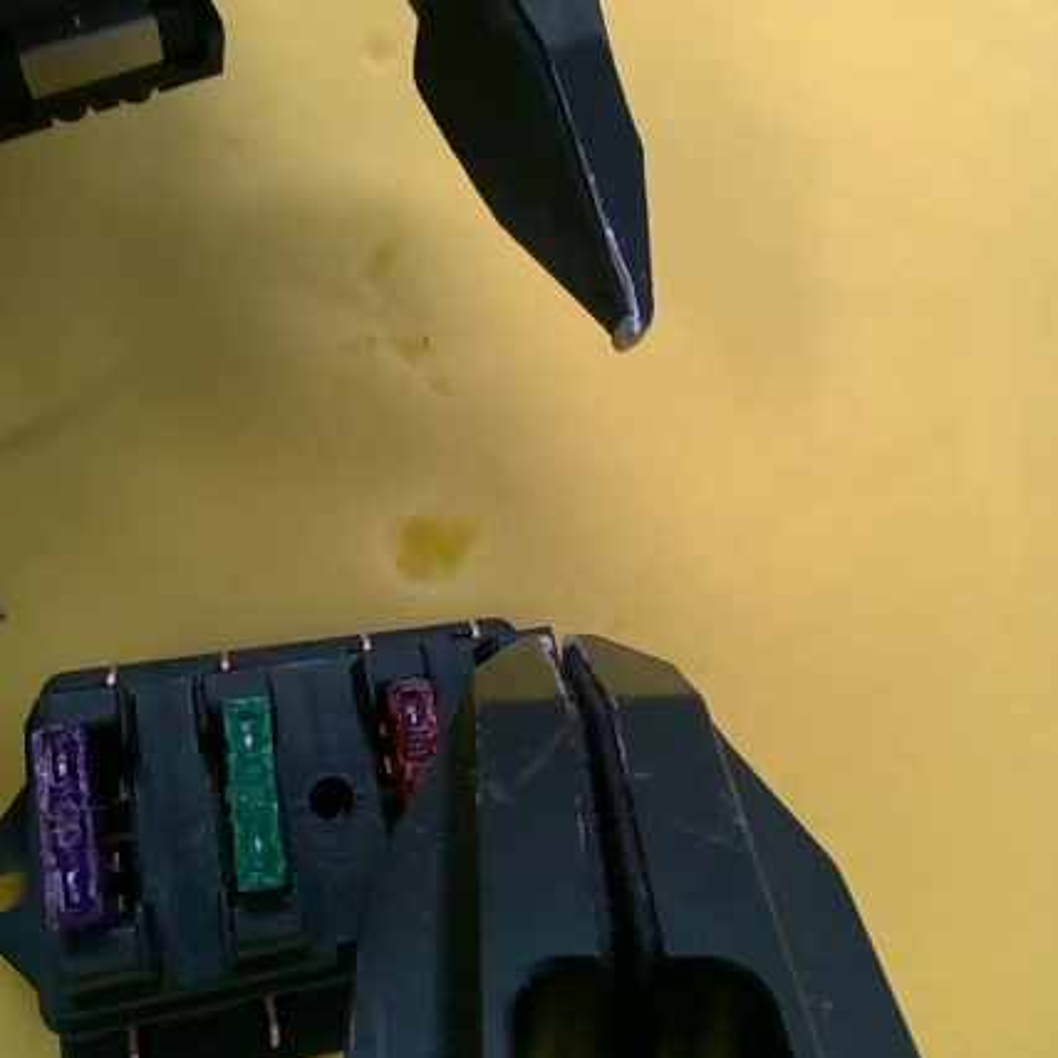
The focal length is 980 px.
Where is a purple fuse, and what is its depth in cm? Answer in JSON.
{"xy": [60, 754], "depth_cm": 11.0}
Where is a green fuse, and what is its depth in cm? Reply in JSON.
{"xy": [246, 717], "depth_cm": 11.7}
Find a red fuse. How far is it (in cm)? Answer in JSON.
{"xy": [412, 699], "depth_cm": 12.3}
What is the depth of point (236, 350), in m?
0.16
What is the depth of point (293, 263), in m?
0.16
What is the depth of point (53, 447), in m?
0.14
